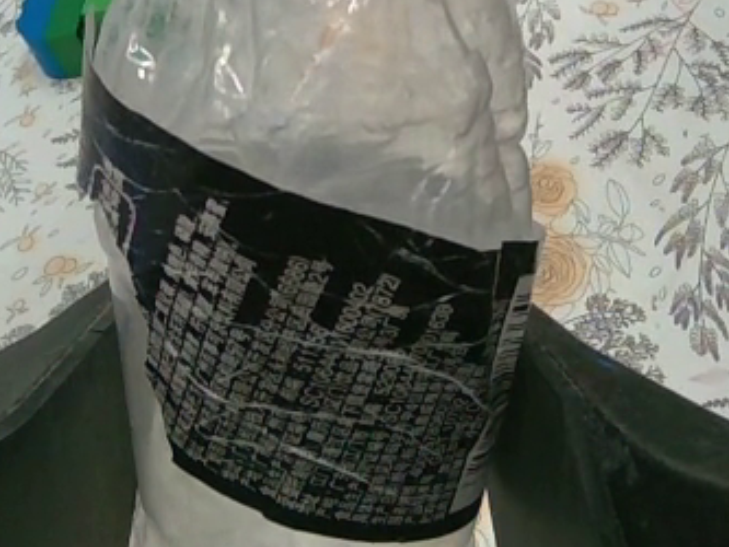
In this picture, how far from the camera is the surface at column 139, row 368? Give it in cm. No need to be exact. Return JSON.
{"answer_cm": 10}
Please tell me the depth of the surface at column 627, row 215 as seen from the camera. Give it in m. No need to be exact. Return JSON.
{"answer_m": 0.37}
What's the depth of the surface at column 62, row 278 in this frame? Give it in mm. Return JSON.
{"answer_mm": 401}
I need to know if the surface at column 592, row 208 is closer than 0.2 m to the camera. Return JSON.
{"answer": false}
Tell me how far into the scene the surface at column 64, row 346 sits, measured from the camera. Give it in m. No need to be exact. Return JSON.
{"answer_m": 0.11}
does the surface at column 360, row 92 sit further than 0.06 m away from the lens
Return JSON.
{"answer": true}
